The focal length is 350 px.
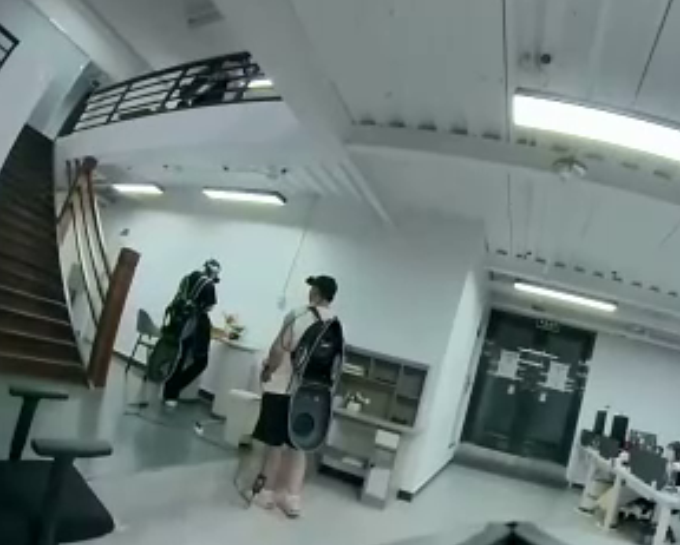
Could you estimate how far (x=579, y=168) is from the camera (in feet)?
5.28

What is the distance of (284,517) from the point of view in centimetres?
211.2

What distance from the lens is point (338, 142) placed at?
2698 mm

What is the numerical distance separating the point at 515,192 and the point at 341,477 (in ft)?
9.75

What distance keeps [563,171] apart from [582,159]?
43.4cm

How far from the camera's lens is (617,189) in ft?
5.75

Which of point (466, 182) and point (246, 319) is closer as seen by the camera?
point (466, 182)

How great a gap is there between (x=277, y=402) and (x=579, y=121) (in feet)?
7.77

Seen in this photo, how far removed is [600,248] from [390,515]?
3.07m

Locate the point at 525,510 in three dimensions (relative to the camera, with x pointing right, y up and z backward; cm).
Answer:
(165.2, -236.8, -266.2)

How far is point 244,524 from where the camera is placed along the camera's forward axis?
75.55 inches

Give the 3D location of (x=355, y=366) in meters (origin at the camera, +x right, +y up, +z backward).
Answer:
(0.111, -0.856, -3.305)

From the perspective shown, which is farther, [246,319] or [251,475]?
[246,319]

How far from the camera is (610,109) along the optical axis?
1.15 m

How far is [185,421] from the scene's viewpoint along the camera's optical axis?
2983mm

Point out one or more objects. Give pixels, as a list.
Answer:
- office chair (5, 484)

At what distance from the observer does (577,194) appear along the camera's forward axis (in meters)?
2.29

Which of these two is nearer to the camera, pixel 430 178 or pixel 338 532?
pixel 338 532
